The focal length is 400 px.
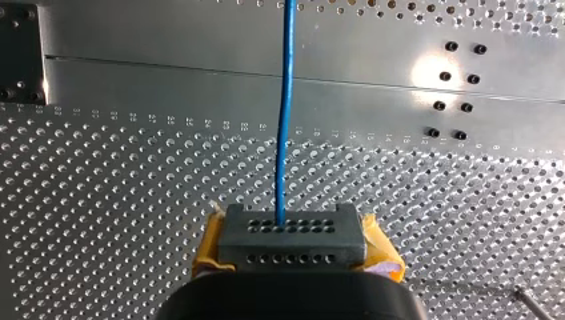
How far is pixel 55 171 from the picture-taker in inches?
17.82

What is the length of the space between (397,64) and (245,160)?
192 millimetres

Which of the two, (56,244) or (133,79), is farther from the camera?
(56,244)

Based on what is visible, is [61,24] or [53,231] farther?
[53,231]

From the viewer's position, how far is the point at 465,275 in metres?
0.497

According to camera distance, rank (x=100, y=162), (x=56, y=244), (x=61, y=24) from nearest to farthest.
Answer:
(x=61, y=24) < (x=100, y=162) < (x=56, y=244)

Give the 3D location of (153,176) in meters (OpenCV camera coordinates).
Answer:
(-0.149, 0.006, 0.458)

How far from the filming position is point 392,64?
0.419 m

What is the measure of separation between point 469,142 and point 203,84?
297 millimetres

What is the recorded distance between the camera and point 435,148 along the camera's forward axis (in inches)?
17.58

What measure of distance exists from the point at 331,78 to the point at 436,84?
11.1cm

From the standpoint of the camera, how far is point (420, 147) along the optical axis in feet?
1.464

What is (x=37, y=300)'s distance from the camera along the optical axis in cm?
50.4

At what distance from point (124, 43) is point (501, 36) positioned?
1.262 feet

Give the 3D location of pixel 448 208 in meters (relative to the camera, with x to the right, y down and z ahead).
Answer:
(0.191, 0.043, 0.468)

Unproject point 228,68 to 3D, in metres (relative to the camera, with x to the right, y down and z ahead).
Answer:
(-0.058, -0.107, 0.420)

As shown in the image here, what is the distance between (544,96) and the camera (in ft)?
1.407

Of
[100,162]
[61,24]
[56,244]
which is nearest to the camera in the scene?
[61,24]

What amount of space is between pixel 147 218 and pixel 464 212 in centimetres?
37.1

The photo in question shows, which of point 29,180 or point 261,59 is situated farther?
point 29,180

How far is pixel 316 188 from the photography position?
1.510 feet

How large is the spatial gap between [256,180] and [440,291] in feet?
0.884

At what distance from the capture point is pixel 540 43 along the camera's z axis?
1.352ft
